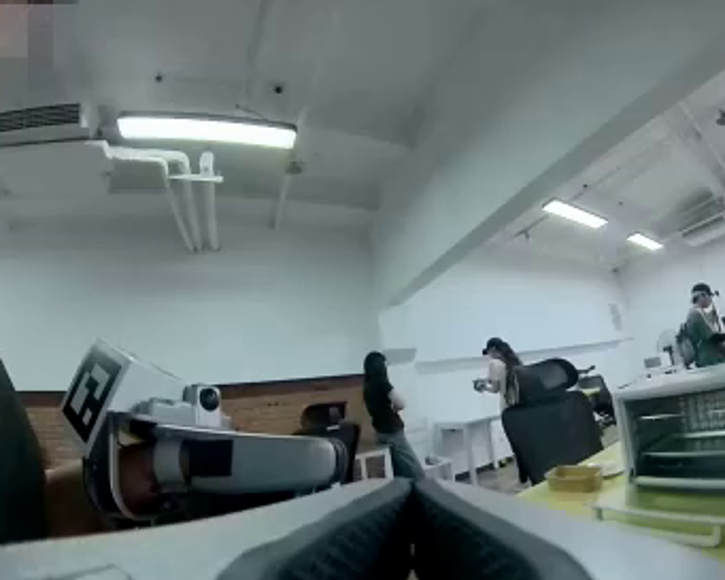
far object the point at 487,402 vs the point at 528,230 - The point at 528,230.
the point at 698,251 camera range - 3.86 metres.
the point at 336,281 camera depth - 3.53 metres.
